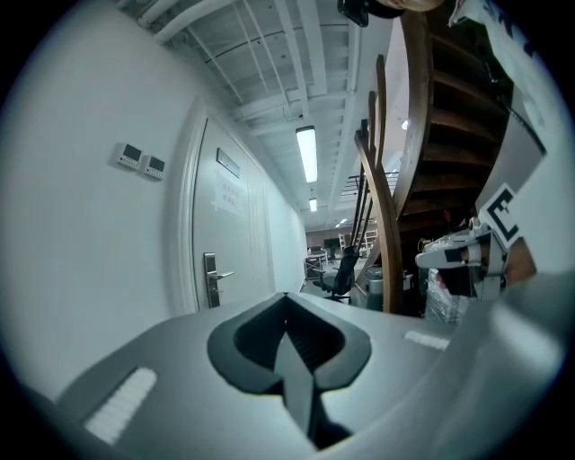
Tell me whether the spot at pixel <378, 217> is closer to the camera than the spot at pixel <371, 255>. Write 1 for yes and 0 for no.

1

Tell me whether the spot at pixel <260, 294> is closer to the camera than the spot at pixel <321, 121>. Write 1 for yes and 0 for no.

1

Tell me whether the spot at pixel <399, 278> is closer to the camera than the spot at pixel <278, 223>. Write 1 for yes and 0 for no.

1

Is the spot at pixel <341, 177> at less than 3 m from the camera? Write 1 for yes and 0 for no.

1

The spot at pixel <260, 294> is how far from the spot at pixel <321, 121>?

About 1.98 m.

